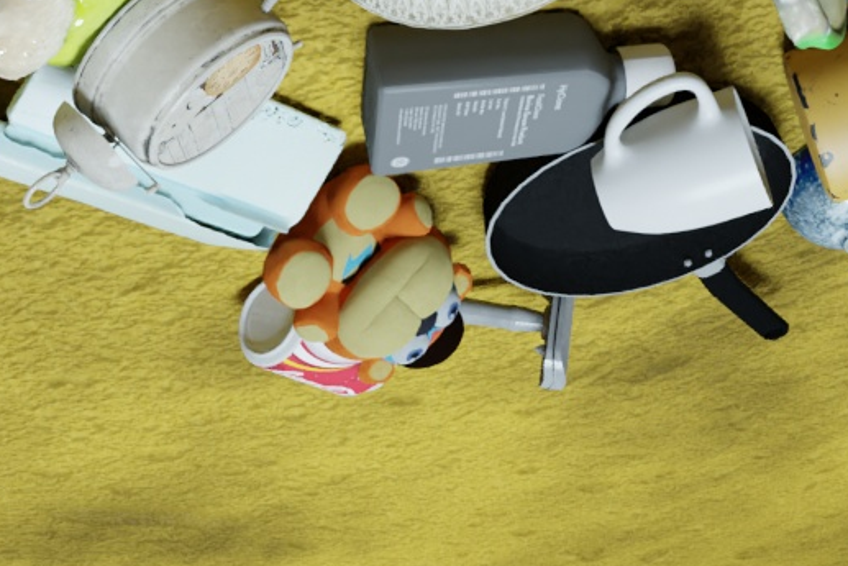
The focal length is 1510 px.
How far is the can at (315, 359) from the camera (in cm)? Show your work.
Edge pixels: (242, 305), (377, 389)
Physical size ≈ 10.7 cm
Size in the image = √((377 - 242)² + (389 - 305)²) = 159 px
Distance = focal length · physical size / size in the image = 1510 · 10.7 / 159 = 101.6 cm
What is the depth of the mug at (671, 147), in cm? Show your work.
Edge pixels: (592, 180), (753, 134)
Physical size ≈ 9.4 cm
Size in the image = √((753 - 592)² + (180 - 134)²) = 167 px
Distance = focal length · physical size / size in the image = 1510 · 9.4 / 167 = 85.0 cm
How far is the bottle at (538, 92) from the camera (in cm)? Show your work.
Edge pixels: (362, 94), (675, 71)
Physical size ≈ 17.7 cm
Size in the image = √((675 - 362)² + (94 - 71)²) = 314 px
Distance = focal length · physical size / size in the image = 1510 · 17.7 / 314 = 85.1 cm
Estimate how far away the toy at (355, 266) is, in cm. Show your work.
Edge pixels: (415, 192), (320, 388)
Physical size ≈ 13.6 cm
Size in the image = √((415 - 320)² + (388 - 192)²) = 218 px
Distance = focal length · physical size / size in the image = 1510 · 13.6 / 218 = 94.2 cm
